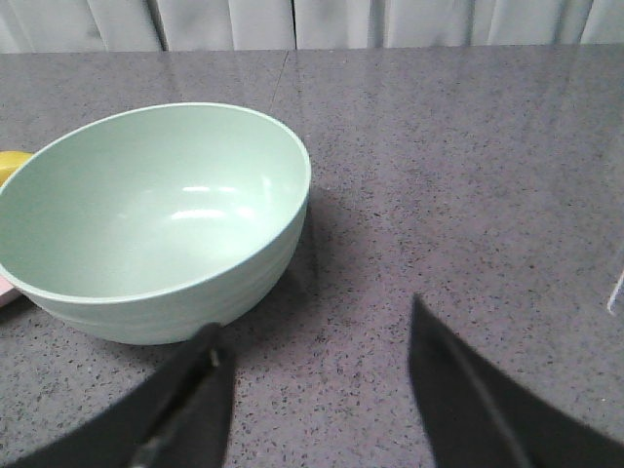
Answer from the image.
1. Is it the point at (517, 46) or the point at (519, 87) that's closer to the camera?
point at (519, 87)
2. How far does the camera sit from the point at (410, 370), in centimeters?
11.4
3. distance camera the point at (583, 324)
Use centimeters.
32.0
